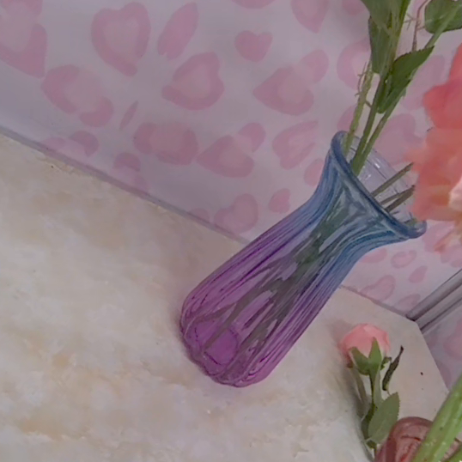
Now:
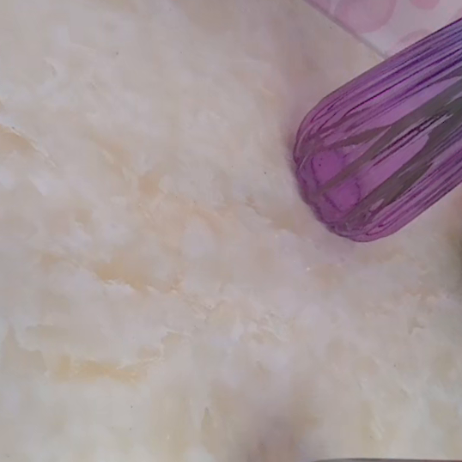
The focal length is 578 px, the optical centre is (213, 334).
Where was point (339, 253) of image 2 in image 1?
[225, 398]
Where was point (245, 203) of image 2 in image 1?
[140, 367]
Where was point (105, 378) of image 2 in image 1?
out of view
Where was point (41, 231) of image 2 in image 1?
out of view
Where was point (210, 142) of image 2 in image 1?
[110, 326]
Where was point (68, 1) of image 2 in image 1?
out of view
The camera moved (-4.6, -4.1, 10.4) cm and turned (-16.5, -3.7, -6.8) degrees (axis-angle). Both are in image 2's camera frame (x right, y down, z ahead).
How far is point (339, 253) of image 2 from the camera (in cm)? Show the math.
Match in image 1: (225, 398)
Lens distortion: small, but non-square pixels can throw off triangulation
Estimated depth ≈ 43.2 cm
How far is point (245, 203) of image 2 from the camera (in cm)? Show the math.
Match in image 1: (140, 367)
Lens distortion: small, but non-square pixels can throw off triangulation
Estimated depth ≈ 38.3 cm
